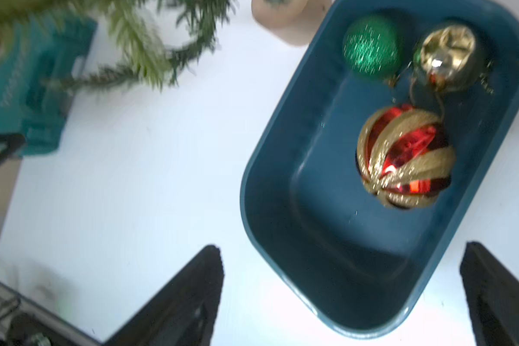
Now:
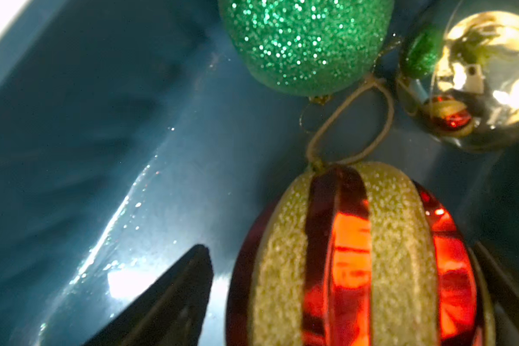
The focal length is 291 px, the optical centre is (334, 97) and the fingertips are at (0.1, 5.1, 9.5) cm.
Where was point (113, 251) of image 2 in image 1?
[317, 147]
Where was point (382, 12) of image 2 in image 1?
[393, 42]
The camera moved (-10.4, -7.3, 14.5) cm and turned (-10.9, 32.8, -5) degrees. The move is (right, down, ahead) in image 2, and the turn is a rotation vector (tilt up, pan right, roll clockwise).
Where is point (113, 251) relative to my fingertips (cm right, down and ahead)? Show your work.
Same point in image 1: (317, 147)
Lens distortion: small
Without the rotation = (317, 147) rotated by (10.9, -32.8, 5) degrees = (120, 84)
Parallax in y = 84 - 251 = -167 px
Pixels from centre = 84 - 97 = -13 px
Depth = (focal length × move down - pixels from centre × move ahead) / parallax = (291 × (-7.3) - (-13) × 14.5) / (-167) = (-2124.3 - (-188.5)) / (-167) = -1935.8 / (-167) = 11.6 cm
Right of the camera ≈ -8.9 cm
Down from the camera ≈ 5.7 cm
From the fingertips = (right, down, depth) - fingertips = (-8.9, 5.7, 11.6) - (0.1, 5.1, 9.5) = (-9.0, 0.6, 2.1) cm
Between the fingers? no
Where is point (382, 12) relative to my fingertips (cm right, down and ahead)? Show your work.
Same point in image 1: (393, 42)
Lens distortion: small
Without the rotation = (393, 42) rotated by (10.9, -32.8, 5) degrees = (226, -26)
Parallax in x = 226 - 382 = -156 px
Pixels from centre = 226 - 334 = -108 px
Depth = (focal length × move right - pixels from centre × move ahead) / parallax = (291 × (-10.4) - (-108) × 14.5) / (-156) = (-3026.4 - (-1566)) / (-156) = -1460.4 / (-156) = 9.4 cm
Right of the camera = (x - centre x) × depth / focal length = (382 - 334) × 9.4 / 291 = 1.6 cm
Down from the camera = (y - centre y) × depth / focal length = (12 - 97) × 9.4 / 291 = -2.7 cm
From the fingertips = (right, down, depth) - fingertips = (1.6, -2.7, 9.4) - (0.1, 5.1, 9.5) = (1.5, -7.8, -0.1) cm
Between the fingers? no
